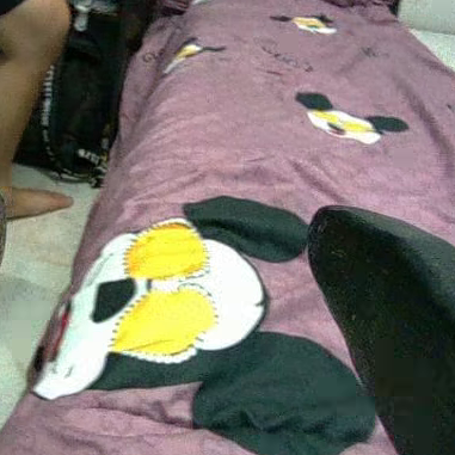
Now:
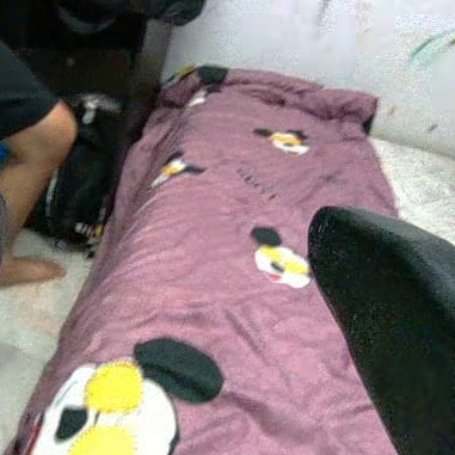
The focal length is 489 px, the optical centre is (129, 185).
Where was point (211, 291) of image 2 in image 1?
[266, 149]
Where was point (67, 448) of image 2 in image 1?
[114, 322]
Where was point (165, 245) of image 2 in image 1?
[197, 112]
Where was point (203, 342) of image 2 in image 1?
[271, 197]
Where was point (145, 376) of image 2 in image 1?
[204, 237]
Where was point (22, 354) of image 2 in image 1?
[31, 285]
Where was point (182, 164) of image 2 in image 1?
[197, 47]
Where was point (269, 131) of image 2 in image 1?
[288, 17]
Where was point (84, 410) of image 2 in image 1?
[128, 281]
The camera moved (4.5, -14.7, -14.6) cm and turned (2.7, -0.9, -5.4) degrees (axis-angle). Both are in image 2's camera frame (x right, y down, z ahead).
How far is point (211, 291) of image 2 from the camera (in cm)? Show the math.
Match in image 1: (266, 149)
Lens distortion: small
Without the rotation = (266, 149) rotated by (-2.7, 0.9, 5.4) degrees = (276, 185)
Shift in y = 185 − 291 = -106 px
Pixels from centre = 185 − 185 = 0 px
Depth = (focal length × move down − pixels from centre × move ahead) / shift = (489 × (-14.7) − 0 × (-14.6)) / (-106) = (-7188.3 − 0) / (-106) = -7188.3 / (-106) = 67.8 cm
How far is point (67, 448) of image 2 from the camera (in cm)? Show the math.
Match in image 1: (114, 322)
Lens distortion: small
Without the rotation = (114, 322) rotated by (-2.7, 0.9, 5.4) degrees = (107, 345)
Shift in y = 345 − 448 = -103 px
Pixels from centre = 345 − 185 = 160 px
Depth = (focal length × move down − pixels from centre × move ahead) / shift = (489 × (-14.7) − 160 × (-14.6)) / (-103) = (-7188.3 − (-2336)) / (-103) = -4852.3 / (-103) = 47.1 cm
